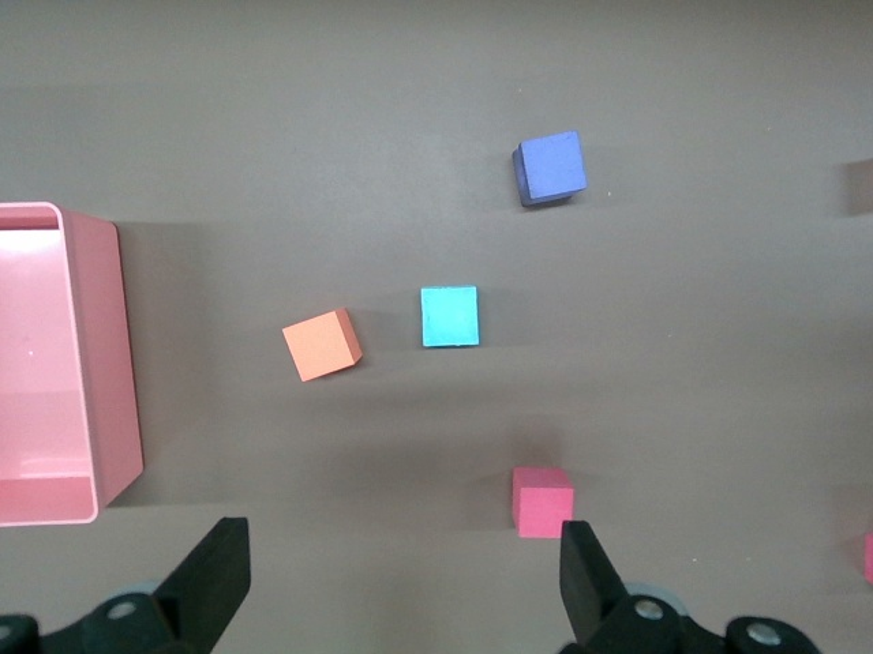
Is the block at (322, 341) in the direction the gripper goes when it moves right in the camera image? No.
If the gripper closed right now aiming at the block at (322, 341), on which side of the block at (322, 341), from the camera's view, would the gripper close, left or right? Right.
